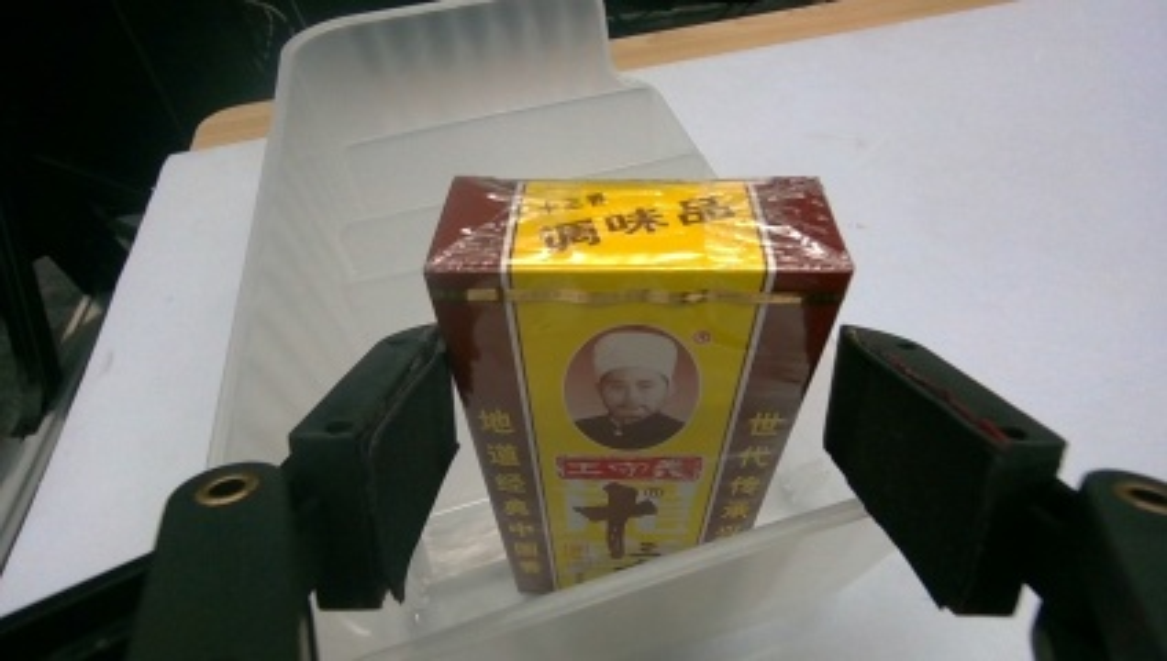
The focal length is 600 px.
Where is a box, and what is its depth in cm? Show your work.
Pixel: (637, 296)
Edge pixels: (463, 397), (845, 283)
Size in pixels = √((845 - 463)² + (397 - 283)²) = 399 px
Physical size ≈ 5.8 cm
Distance from the camera = focal length × physical size / size in pixels = 600 × 5.8 / 399 = 8.7 cm
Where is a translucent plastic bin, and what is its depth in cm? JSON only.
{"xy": [430, 92], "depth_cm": 25.4}
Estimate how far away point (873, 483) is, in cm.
8.6
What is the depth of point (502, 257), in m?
0.08
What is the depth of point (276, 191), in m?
0.17
